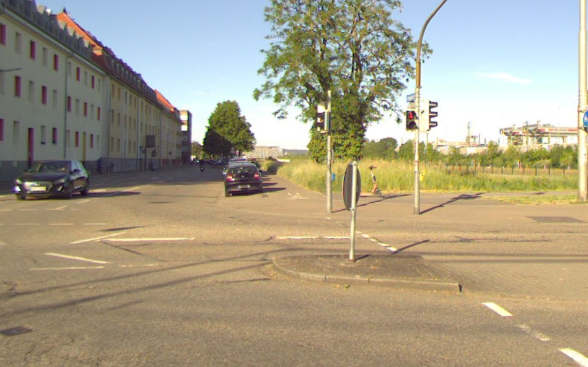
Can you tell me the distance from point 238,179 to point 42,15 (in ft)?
106

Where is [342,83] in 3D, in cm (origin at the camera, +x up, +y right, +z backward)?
(595, 304, -3736)

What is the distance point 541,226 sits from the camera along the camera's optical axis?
41.8 ft

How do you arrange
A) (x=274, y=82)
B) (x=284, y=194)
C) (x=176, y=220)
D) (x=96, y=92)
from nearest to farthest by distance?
1. (x=176, y=220)
2. (x=284, y=194)
3. (x=274, y=82)
4. (x=96, y=92)

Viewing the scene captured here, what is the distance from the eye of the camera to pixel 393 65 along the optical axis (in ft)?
138

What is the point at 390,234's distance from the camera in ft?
34.5

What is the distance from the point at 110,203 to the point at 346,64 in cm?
2158

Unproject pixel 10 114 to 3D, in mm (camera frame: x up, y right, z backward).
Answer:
(4442, -18376, -42680)

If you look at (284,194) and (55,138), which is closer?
(284,194)

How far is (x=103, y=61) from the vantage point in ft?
228

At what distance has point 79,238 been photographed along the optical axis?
9.35 metres

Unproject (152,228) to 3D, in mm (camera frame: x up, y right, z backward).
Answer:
(-724, -2382, -11006)

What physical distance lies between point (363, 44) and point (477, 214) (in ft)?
93.5

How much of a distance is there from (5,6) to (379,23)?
23183 millimetres

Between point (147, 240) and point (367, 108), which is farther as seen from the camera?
point (367, 108)

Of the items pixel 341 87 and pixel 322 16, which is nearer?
pixel 341 87

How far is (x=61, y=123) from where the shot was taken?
5429 cm

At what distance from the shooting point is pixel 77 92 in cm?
5910

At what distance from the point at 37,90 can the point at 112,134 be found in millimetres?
25490

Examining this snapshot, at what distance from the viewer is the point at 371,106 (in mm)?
38725

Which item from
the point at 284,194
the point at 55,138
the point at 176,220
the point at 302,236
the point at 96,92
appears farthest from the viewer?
the point at 96,92

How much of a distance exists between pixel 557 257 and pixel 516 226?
4.93 metres

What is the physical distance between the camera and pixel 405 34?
39.7m
